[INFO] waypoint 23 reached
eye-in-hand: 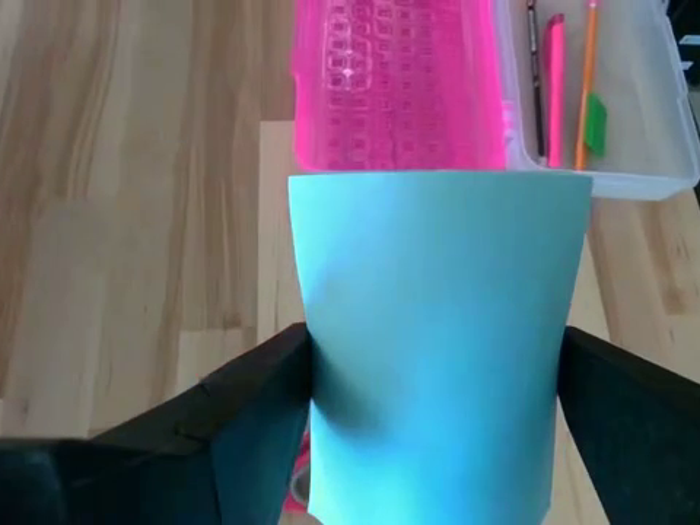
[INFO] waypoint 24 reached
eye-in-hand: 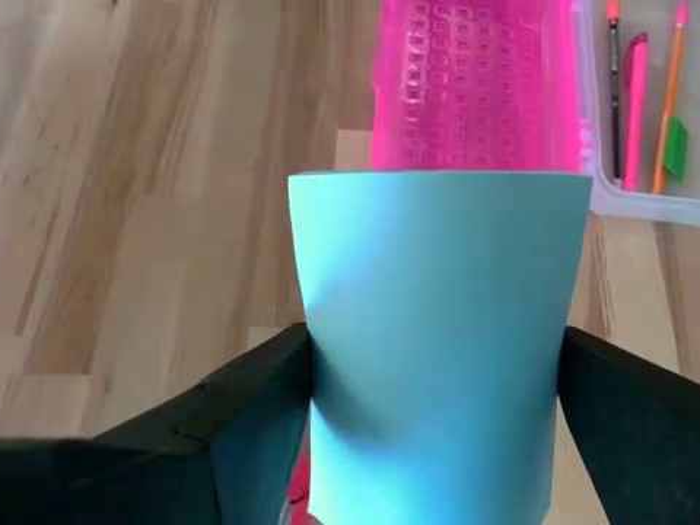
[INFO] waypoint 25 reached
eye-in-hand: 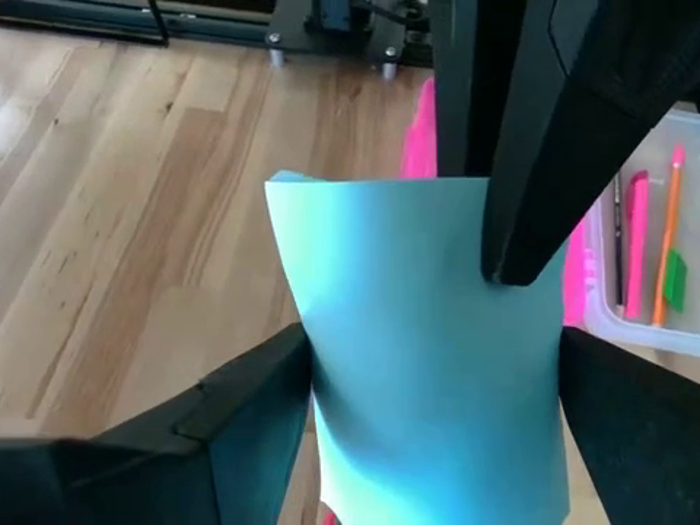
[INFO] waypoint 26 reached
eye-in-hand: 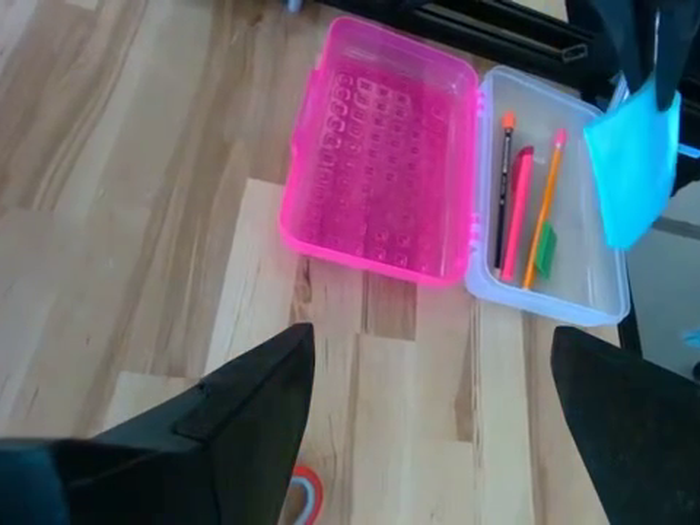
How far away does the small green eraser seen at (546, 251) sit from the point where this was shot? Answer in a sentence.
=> It's roughly 15.0 inches from the lens.
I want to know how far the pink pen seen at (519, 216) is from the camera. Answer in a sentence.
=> The camera is 15.1 inches from the pink pen seen at (519, 216).
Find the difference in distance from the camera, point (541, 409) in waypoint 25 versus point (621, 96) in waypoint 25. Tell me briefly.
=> Around 1.0 inches deeper.
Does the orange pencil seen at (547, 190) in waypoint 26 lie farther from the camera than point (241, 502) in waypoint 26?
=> Yes.
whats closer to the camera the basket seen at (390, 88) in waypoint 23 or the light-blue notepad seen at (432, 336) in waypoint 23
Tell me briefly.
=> The light-blue notepad, by the look of it.
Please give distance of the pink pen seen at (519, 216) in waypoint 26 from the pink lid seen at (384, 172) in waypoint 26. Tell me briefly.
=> approx 4.7 inches
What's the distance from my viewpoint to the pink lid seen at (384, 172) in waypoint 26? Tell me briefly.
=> Roughly 15.0 inches from the viewpoint.
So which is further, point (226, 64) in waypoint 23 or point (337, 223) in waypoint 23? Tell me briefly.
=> Point (226, 64) in waypoint 23, I'd say.
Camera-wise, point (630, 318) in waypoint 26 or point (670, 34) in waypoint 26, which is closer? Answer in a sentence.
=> That would be point (670, 34) in waypoint 26.
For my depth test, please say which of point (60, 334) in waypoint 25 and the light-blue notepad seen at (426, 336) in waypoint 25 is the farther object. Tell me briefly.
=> Point (60, 334) in waypoint 25.
